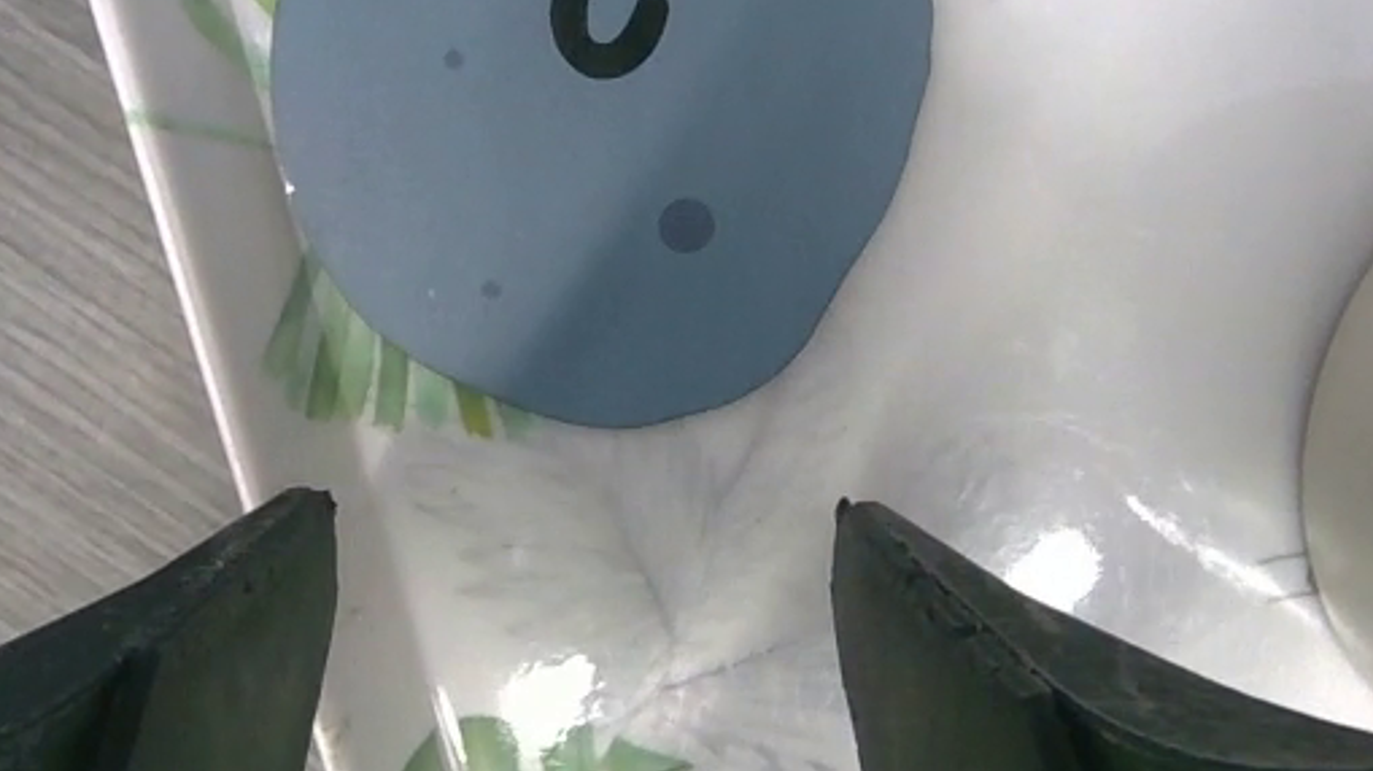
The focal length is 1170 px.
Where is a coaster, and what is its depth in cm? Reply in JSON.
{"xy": [602, 20], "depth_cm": 14.6}
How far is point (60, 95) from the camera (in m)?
0.159
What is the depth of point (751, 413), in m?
0.155
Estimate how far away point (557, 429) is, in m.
0.158
